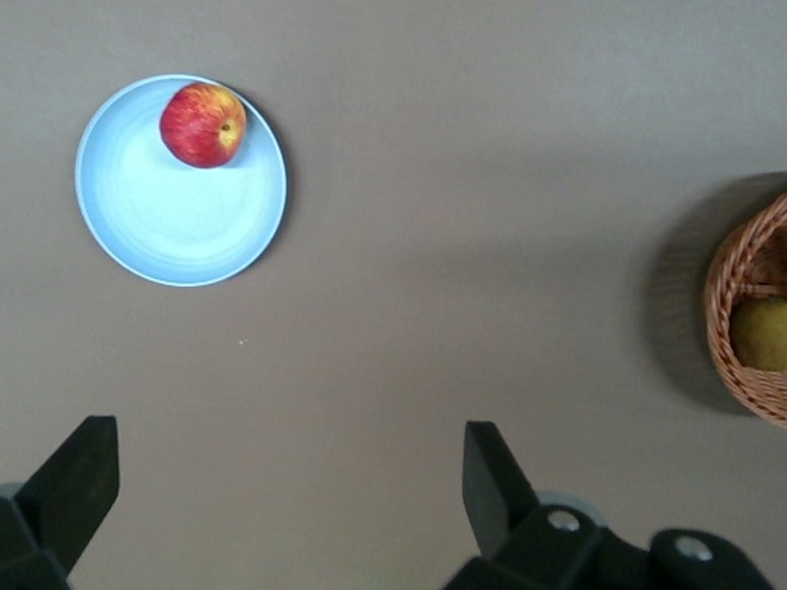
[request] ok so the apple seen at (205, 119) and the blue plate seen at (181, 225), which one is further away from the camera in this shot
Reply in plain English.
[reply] Between the blue plate seen at (181, 225) and the apple seen at (205, 119), the one that lies farther from the camera is the blue plate.
